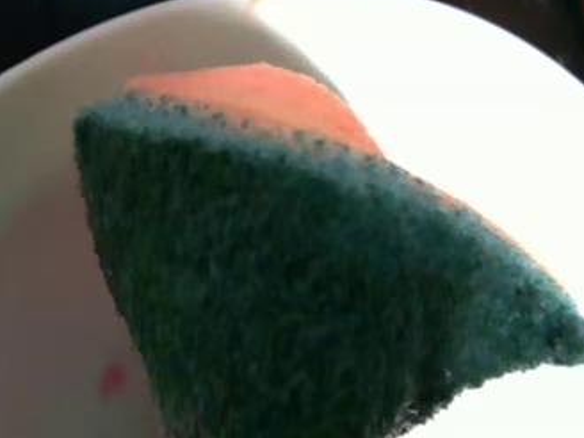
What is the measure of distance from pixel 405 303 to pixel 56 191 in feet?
0.187

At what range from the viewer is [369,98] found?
0.389 feet

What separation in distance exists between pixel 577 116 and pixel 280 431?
9.6 centimetres

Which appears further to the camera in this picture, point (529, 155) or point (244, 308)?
point (529, 155)

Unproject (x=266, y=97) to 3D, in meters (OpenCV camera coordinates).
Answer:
(-0.003, -0.015, 0.070)

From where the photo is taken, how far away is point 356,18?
0.111 metres

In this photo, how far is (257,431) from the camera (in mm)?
64

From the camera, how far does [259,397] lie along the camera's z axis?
2.51 inches

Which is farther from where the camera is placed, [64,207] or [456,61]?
[456,61]

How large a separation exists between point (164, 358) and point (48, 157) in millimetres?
41

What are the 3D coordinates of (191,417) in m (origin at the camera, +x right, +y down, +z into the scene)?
(-0.012, 0.023, 0.065)

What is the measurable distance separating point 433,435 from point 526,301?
67 millimetres

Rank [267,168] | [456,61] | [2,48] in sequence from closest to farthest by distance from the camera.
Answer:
1. [267,168]
2. [2,48]
3. [456,61]

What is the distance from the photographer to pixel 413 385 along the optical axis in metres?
0.064

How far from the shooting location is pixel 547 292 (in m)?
0.062

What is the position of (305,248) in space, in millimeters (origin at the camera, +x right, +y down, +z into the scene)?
(1, 3, 62)

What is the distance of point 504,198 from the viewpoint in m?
0.133

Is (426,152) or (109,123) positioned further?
(426,152)

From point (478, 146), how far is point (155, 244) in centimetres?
8.7

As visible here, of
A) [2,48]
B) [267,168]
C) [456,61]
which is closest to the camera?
[267,168]

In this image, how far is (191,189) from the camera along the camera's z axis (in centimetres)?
6.3

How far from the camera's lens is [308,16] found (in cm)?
10.8
